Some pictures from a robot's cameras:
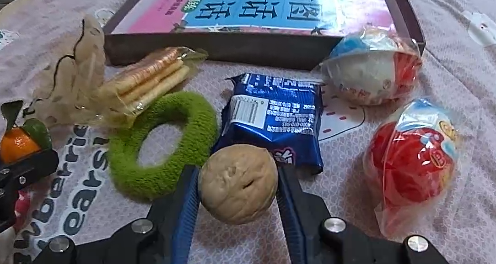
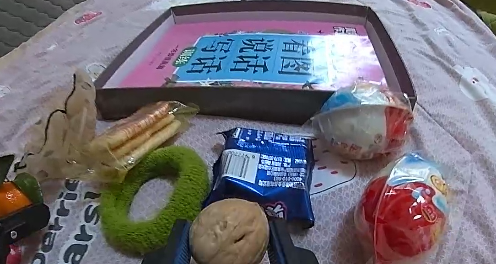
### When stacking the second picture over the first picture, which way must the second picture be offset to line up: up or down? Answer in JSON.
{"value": "up"}

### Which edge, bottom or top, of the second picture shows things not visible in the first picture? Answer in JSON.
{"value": "top"}

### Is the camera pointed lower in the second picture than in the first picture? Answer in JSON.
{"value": "no"}

